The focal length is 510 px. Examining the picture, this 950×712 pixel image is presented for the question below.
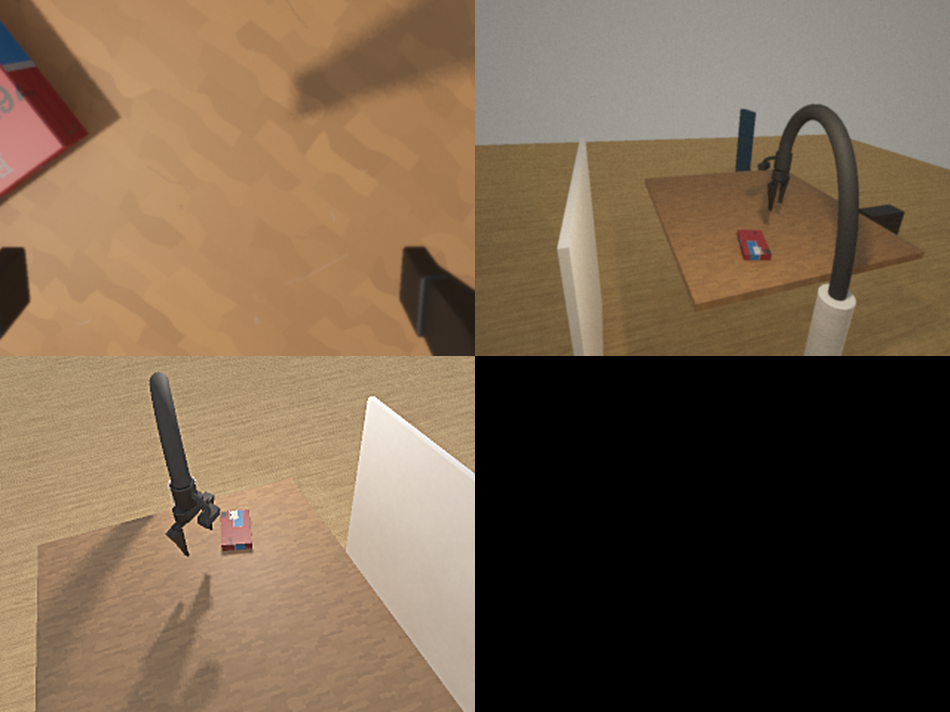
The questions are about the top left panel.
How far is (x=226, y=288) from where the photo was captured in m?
0.24

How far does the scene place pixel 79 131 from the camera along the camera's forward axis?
0.709ft

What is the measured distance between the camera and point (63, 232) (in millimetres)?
239

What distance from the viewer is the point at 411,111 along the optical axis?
204 millimetres

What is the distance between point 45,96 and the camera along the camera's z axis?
209 mm

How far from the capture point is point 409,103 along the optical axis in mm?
203

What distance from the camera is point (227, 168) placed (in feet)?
0.72
